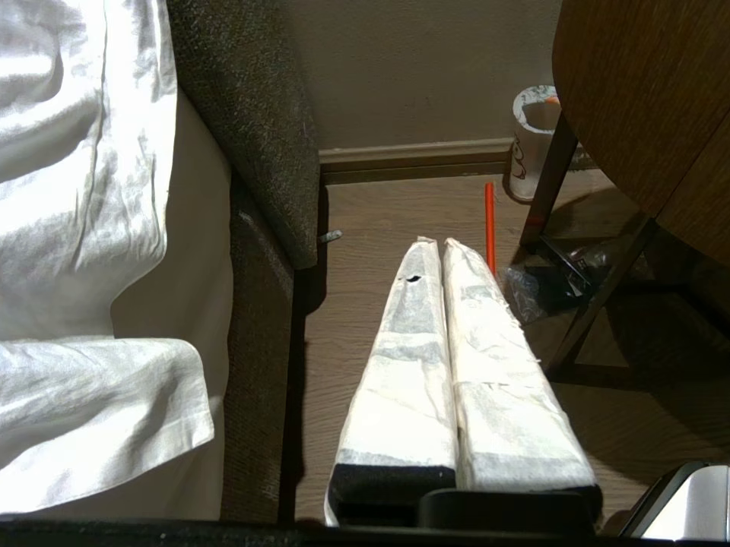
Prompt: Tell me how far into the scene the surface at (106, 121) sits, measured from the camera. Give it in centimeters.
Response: 27.5cm

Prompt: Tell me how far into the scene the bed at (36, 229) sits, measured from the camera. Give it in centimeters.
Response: 21.1cm

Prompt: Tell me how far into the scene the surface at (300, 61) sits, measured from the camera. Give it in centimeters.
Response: 69.7cm

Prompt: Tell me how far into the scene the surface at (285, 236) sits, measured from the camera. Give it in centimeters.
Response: 61.7cm

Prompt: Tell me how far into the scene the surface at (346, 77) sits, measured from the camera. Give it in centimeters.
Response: 73.2cm

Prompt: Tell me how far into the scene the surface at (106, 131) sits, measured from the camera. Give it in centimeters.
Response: 27.2cm

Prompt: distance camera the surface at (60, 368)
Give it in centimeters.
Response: 19.7cm

